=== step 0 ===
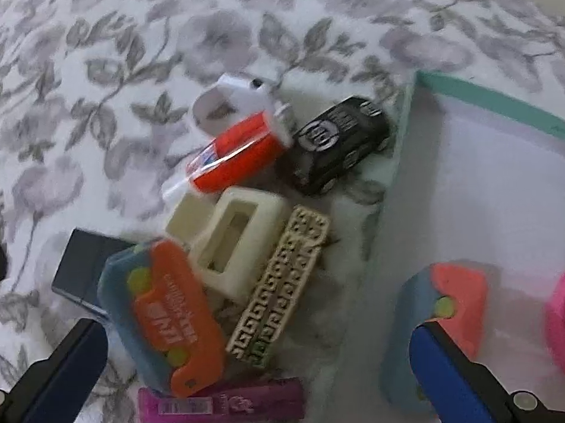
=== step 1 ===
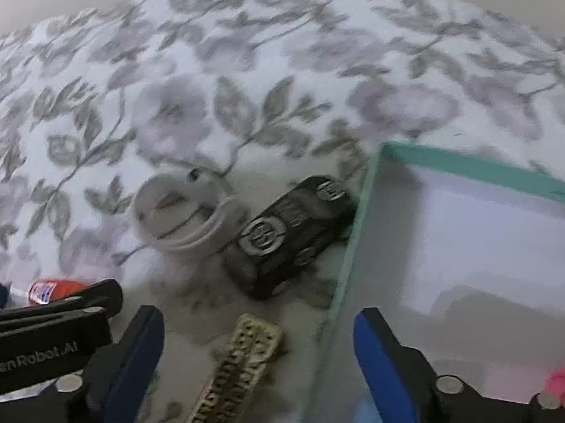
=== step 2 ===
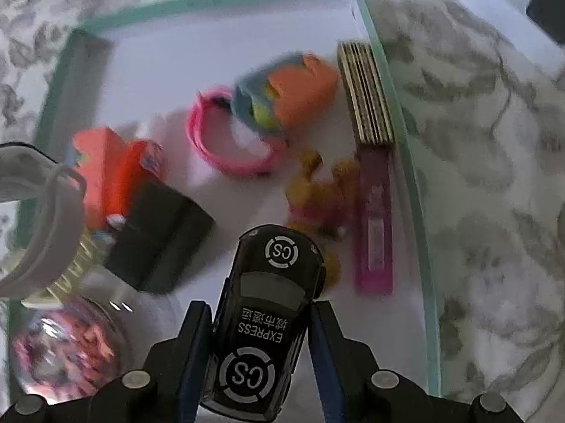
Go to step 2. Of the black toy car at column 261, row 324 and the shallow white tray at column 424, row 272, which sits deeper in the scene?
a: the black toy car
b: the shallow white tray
b
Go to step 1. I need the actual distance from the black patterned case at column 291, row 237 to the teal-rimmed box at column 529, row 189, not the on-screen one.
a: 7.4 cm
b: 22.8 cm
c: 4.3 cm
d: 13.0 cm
d
